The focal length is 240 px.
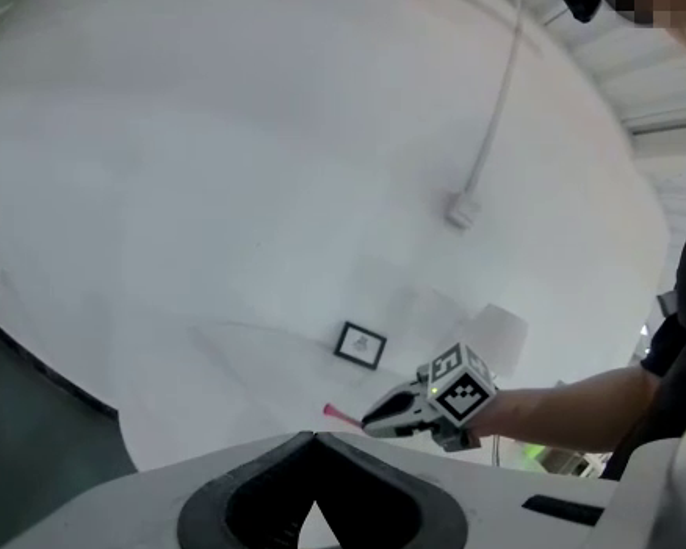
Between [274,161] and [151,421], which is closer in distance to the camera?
[151,421]

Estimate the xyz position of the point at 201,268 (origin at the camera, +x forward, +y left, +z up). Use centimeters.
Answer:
(64.0, 42.3, 3.1)

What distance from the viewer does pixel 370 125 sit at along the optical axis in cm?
67.4

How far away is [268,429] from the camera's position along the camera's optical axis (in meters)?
0.300

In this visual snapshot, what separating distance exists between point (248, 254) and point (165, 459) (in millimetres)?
567

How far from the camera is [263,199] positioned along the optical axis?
2.141 feet

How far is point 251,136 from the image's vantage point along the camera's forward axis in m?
0.624

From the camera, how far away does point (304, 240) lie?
0.685 metres

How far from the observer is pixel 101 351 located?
1.933 ft

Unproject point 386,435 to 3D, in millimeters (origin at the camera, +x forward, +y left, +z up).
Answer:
(316, -75, -247)

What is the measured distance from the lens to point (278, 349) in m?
0.565

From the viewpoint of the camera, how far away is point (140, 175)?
0.573 meters

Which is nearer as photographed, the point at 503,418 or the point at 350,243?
the point at 503,418

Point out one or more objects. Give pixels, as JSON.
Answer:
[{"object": "brush", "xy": [339, 413]}]

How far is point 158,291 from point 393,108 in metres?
0.927

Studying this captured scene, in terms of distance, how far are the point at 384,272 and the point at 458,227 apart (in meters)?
0.288

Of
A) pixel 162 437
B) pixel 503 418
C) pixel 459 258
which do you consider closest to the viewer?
pixel 162 437

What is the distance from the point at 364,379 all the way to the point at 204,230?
2.103ft
